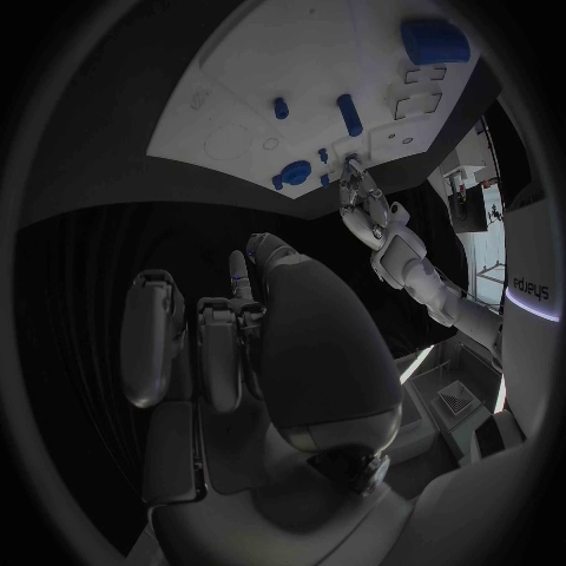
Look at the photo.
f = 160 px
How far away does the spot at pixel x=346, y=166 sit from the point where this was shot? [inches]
10.9 in
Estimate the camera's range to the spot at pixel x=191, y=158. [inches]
6.6 in
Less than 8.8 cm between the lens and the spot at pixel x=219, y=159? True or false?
False
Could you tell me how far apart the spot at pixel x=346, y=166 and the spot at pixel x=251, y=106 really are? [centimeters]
23.6 cm
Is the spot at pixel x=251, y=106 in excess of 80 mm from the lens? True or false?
True
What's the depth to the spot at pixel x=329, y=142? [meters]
0.215 m
